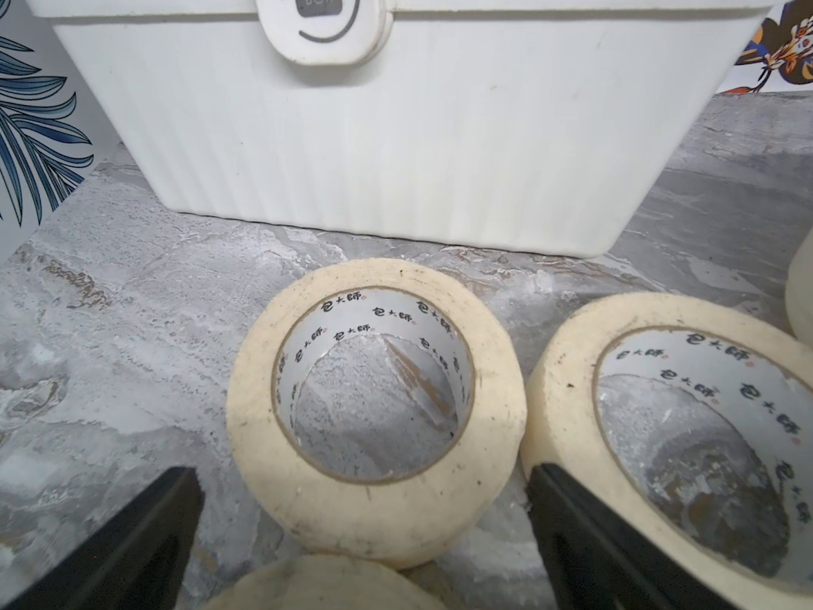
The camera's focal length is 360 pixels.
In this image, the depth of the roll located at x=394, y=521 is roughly 11.0 cm.
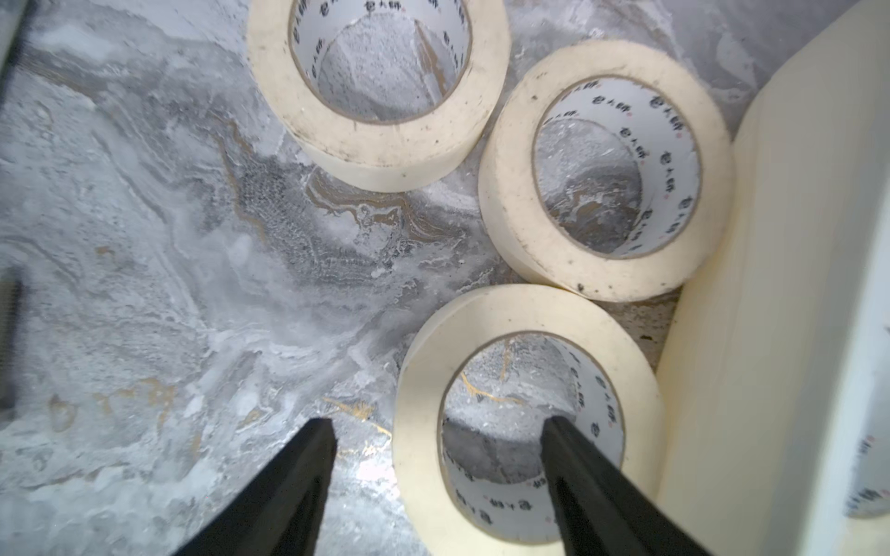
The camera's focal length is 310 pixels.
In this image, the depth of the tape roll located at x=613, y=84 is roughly 14.9 cm.
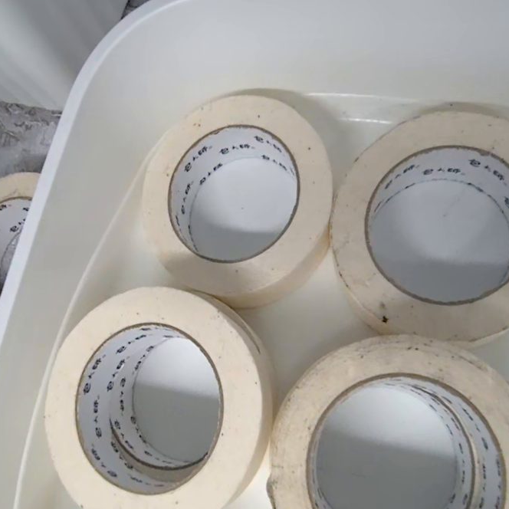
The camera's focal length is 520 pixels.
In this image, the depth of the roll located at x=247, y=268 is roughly 29.9 cm.
